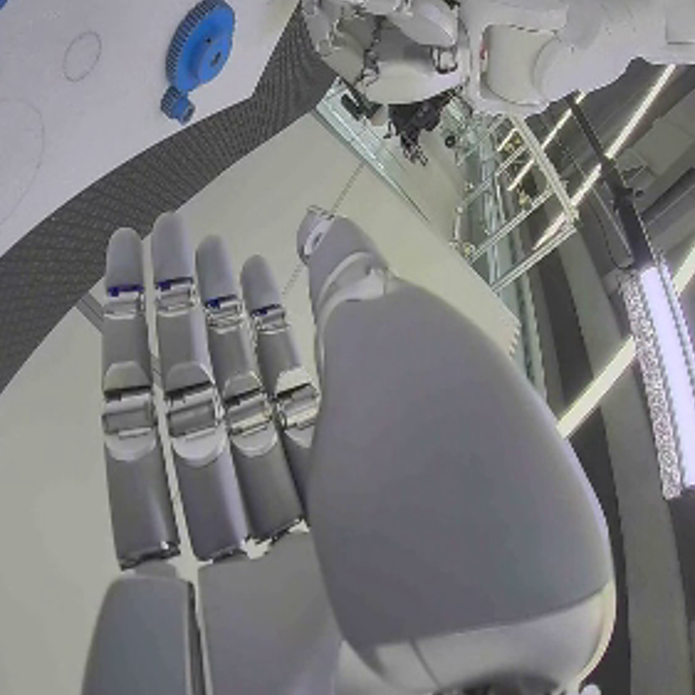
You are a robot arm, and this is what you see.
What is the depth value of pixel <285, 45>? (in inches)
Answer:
12.9 inches.
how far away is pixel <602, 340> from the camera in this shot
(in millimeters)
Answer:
1897 millimeters.
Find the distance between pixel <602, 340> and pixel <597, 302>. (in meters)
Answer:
0.248 meters.
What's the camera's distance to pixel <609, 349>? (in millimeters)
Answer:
1822 millimeters.
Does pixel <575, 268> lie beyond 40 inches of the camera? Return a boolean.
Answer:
True
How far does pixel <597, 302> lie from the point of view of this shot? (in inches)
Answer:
78.6 inches.
